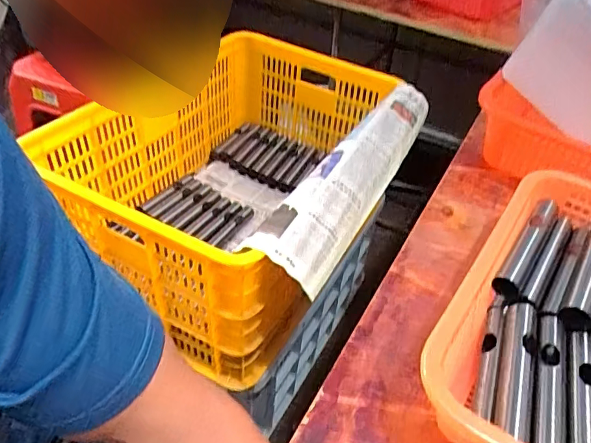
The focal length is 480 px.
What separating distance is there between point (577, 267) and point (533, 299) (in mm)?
59

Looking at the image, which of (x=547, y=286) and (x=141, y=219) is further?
(x=141, y=219)

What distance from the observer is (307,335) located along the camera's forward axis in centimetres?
99.4

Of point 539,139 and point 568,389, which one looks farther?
point 539,139

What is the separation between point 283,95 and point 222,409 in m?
0.950

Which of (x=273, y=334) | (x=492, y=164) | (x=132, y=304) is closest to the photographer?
(x=132, y=304)

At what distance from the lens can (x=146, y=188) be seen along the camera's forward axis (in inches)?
38.45

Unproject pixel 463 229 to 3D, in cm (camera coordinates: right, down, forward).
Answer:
(20.3, 1.0, 57.1)

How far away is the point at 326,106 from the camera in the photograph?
1.076 meters

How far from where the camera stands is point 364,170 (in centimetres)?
74.1

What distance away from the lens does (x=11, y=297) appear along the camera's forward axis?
255mm

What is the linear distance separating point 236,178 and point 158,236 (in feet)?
1.640

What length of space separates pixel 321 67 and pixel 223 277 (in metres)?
0.609

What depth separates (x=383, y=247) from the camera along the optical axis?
1518mm

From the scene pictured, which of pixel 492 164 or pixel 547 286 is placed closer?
pixel 547 286

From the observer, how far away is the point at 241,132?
117.3 centimetres

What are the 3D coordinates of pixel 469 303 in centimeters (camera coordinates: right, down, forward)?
(14.2, 6.7, 38.7)

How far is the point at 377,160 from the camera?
75.0 centimetres

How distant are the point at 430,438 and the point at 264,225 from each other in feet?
1.121

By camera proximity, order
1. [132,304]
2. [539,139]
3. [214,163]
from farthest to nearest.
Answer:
[214,163] → [539,139] → [132,304]

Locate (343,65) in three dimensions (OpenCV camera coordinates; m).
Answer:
(0.101, -0.325, 1.001)

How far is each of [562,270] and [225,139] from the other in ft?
2.706

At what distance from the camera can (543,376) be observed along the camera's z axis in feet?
1.262
